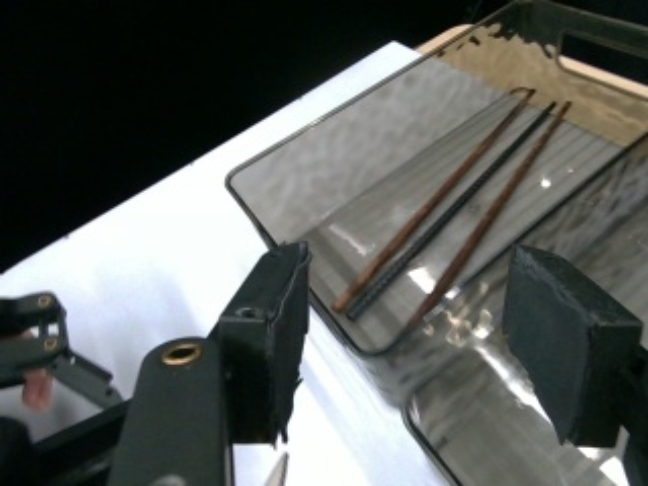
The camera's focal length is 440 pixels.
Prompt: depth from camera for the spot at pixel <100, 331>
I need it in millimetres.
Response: It's about 334 mm away.

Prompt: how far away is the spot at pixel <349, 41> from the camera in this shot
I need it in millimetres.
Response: I'd estimate 924 mm.

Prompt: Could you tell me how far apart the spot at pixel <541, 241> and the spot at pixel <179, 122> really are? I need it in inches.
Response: Approximately 28.8 in.

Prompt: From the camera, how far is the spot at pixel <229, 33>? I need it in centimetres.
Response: The spot at pixel <229, 33> sits about 77.9 cm away.

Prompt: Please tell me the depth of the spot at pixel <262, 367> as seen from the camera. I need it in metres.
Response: 0.068 m, roughly.

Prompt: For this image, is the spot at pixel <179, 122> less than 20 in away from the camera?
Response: no

